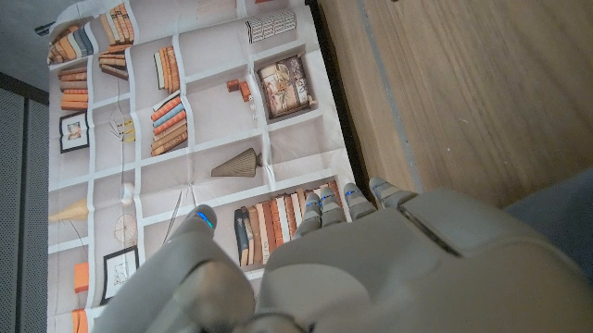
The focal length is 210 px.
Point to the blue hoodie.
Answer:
(561, 213)

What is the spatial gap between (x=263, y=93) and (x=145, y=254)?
482 millimetres

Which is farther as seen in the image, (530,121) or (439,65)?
(439,65)

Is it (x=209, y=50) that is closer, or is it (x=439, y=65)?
(x=439, y=65)

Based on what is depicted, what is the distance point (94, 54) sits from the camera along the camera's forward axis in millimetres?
658

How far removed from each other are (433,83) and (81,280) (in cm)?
81.3

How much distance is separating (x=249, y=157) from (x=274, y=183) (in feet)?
0.311

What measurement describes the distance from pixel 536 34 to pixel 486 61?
29mm

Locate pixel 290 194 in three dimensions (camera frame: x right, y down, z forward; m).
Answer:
(-0.006, 0.048, 0.493)

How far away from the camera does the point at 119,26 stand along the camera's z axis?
65.7 centimetres

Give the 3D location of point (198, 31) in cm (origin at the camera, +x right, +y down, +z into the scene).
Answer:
(-28.2, -38.9, 61.6)

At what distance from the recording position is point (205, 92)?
1.888 feet

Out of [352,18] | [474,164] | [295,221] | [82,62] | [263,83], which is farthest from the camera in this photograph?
[82,62]

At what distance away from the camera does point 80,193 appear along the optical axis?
22.49 inches

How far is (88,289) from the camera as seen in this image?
1.691ft

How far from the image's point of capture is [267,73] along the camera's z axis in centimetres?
54.5

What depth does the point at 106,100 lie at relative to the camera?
2.018 ft

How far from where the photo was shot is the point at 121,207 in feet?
1.793
